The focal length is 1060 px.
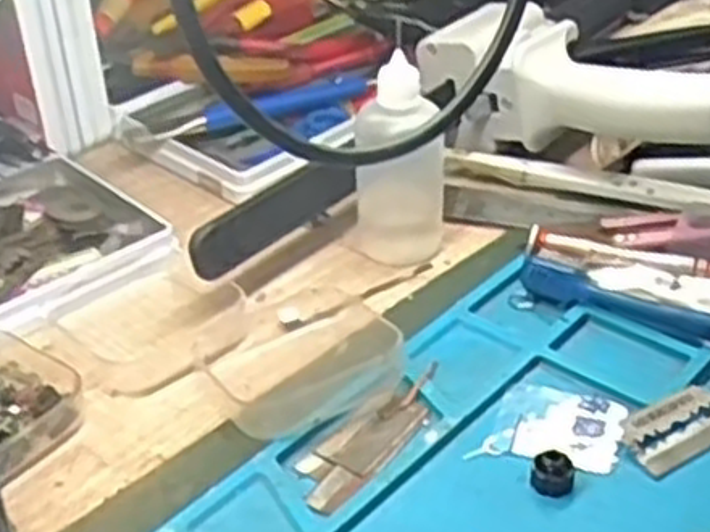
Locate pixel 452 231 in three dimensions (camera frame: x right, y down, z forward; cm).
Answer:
(4.1, -1.5, 44.9)

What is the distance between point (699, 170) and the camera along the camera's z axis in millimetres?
458

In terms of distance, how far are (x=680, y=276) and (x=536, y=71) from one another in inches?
4.43

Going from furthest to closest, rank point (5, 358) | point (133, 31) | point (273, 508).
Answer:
1. point (133, 31)
2. point (5, 358)
3. point (273, 508)

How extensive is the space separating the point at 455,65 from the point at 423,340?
0.15 metres

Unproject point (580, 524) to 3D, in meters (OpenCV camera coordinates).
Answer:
(0.066, 0.076, 0.307)

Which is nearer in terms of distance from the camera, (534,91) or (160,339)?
(160,339)

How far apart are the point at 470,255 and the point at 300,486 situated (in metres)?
0.15

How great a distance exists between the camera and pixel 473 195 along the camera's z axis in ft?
1.58

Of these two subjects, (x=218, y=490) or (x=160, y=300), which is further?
(x=160, y=300)

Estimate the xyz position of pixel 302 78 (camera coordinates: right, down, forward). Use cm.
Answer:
(-2.8, -10.1, 57.5)

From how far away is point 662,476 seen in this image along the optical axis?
322 mm

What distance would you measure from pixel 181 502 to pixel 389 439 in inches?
2.68

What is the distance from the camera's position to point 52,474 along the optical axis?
339 mm

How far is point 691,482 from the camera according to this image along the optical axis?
0.32 meters

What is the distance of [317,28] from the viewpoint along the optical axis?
0.58 m

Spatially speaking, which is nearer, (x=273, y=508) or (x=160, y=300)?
(x=273, y=508)

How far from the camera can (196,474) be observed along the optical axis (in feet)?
1.09

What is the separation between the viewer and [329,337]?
0.39 m

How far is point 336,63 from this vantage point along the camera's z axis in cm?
57.6

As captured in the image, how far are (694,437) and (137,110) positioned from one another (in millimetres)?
310

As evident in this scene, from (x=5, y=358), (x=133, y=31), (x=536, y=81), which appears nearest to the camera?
(x=5, y=358)

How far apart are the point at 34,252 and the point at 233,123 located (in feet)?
0.40
